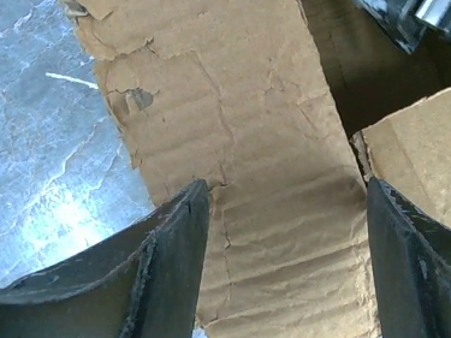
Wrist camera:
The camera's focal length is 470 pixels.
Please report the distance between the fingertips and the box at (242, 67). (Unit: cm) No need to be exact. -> 4
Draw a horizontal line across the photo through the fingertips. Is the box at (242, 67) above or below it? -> above
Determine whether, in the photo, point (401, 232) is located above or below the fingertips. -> below
